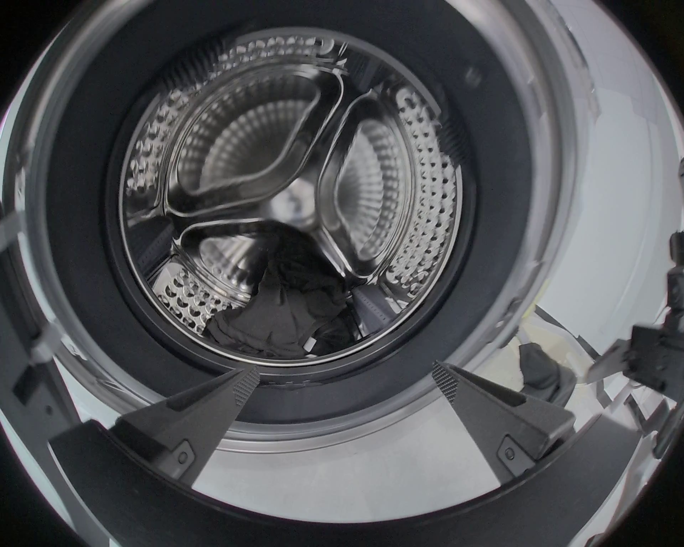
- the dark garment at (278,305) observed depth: 28.4 cm.
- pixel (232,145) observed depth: 24.6 cm.
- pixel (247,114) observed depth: 23.1 cm.
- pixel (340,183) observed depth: 31.8 cm.
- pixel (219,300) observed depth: 30.6 cm.
